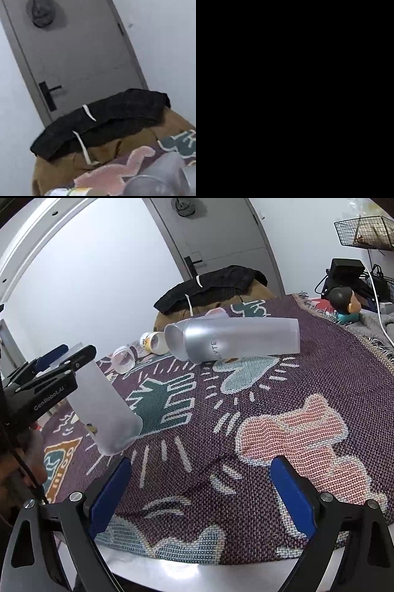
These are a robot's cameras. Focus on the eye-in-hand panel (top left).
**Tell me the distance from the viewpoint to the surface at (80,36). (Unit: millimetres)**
It's about 1822 millimetres away.

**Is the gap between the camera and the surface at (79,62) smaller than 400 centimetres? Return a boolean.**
true

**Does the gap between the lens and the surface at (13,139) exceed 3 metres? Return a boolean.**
false

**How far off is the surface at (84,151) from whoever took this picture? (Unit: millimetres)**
724 millimetres or so.

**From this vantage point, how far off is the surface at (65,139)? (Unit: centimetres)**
I'd estimate 75.1 centimetres.

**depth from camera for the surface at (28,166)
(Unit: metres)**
About 1.673 metres from the camera.

